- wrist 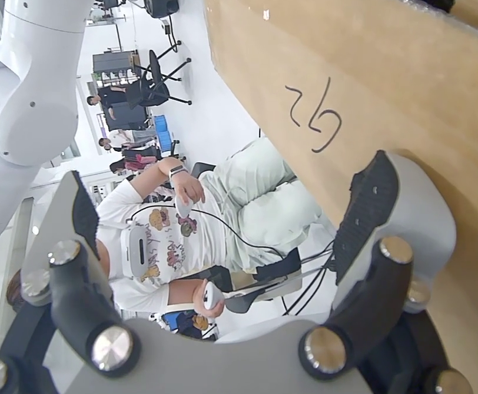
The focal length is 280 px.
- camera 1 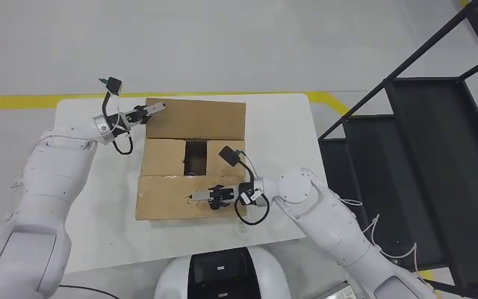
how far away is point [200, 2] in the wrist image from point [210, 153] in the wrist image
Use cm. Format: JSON {"estimate_cm": 148.9}
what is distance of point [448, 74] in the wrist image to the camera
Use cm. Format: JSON {"estimate_cm": 7.2}
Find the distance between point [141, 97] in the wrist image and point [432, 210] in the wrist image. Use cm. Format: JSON {"estimate_cm": 349.6}
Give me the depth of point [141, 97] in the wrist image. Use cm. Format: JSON {"estimate_cm": 313.3}
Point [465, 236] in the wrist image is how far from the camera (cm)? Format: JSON {"estimate_cm": 8.7}
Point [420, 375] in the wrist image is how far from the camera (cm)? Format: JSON {"estimate_cm": 7.0}
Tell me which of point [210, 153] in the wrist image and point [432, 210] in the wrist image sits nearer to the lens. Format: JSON {"estimate": "point [432, 210] in the wrist image"}
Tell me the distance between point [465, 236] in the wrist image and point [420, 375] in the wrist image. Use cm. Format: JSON {"estimate_cm": 4.4}
